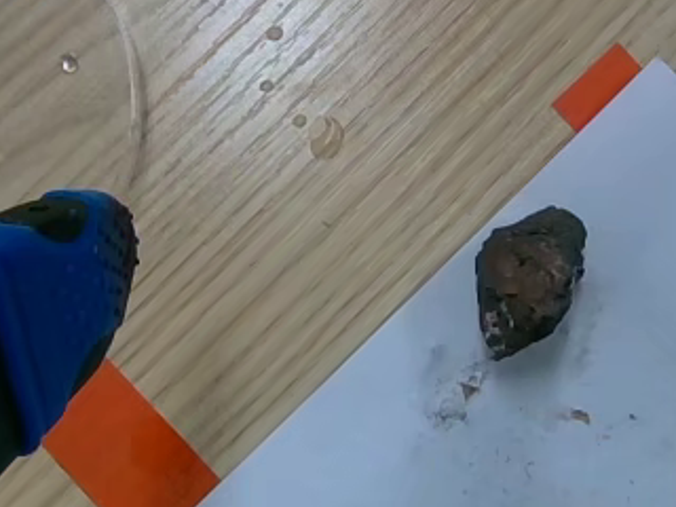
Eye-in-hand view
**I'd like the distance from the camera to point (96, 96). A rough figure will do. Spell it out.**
one hundred sixty-eight millimetres

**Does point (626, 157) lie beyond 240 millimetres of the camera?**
no

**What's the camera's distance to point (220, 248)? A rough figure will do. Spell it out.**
one hundred sixty-three millimetres

